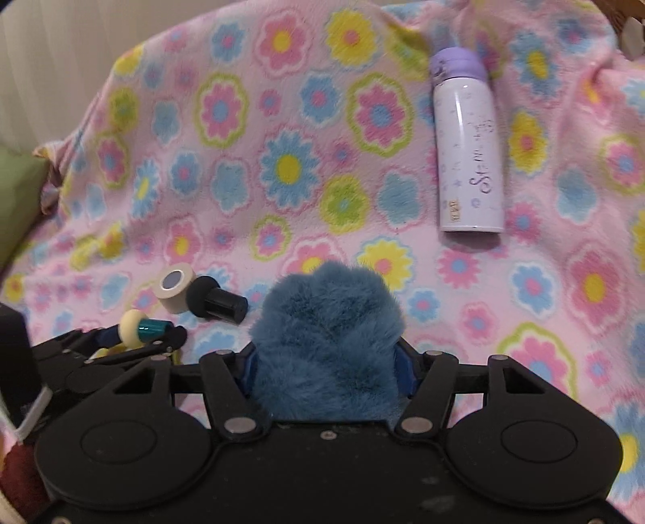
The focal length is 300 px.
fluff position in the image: (327, 335)
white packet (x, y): not found
